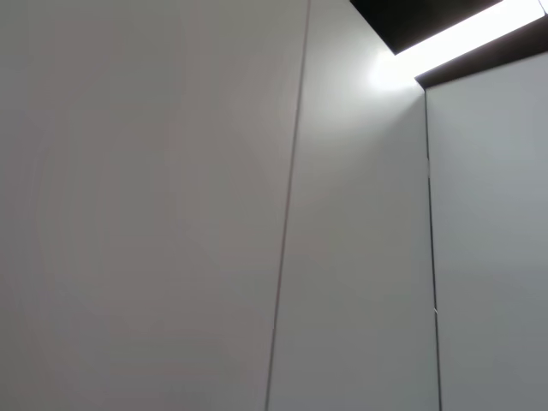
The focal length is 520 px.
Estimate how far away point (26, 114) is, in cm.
41.9
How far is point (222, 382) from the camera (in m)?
0.516
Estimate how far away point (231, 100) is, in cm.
61.8
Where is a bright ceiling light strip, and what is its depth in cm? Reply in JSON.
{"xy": [507, 16], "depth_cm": 221.8}
